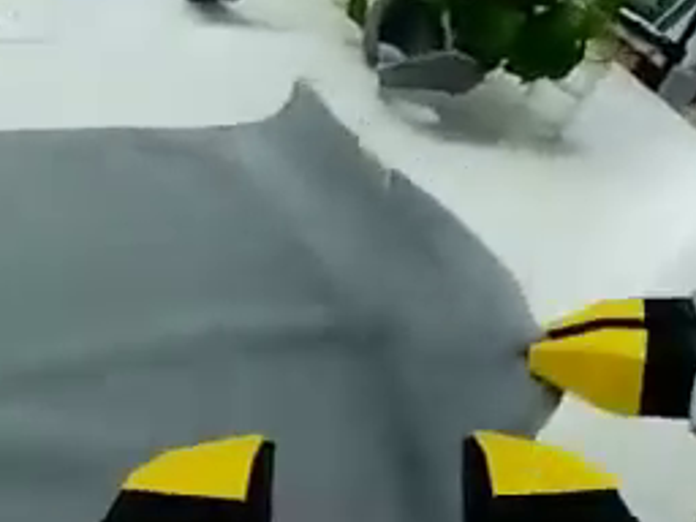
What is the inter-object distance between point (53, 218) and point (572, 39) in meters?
0.57

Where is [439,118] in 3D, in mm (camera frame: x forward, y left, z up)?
(629, -102, 159)

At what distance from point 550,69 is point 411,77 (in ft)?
0.63

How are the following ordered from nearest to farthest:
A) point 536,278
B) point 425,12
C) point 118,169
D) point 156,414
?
1. point 156,414
2. point 118,169
3. point 536,278
4. point 425,12

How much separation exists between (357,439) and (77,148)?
0.25 meters

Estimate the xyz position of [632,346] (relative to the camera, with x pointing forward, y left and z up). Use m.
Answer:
(0.188, -0.100, -0.033)

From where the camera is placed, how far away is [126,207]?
12.96 inches

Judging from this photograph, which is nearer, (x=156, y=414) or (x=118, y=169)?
(x=156, y=414)

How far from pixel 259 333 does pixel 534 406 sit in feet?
0.50

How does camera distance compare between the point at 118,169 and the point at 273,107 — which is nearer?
the point at 118,169

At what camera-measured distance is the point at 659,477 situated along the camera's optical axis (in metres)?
0.35

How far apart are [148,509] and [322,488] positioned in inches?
7.56

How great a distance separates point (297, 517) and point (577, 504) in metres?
0.19

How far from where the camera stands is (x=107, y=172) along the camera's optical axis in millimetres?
342

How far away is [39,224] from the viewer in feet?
0.94

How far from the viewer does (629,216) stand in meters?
0.68

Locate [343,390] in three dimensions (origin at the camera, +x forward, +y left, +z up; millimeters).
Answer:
(307, 3, -70)

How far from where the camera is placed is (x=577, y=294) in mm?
480

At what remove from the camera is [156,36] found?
489 millimetres

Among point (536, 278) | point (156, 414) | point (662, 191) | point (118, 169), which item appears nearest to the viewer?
point (156, 414)

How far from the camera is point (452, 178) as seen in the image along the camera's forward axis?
53.5cm

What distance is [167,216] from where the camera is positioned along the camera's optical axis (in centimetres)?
34.0

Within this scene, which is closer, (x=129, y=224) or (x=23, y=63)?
(x=129, y=224)
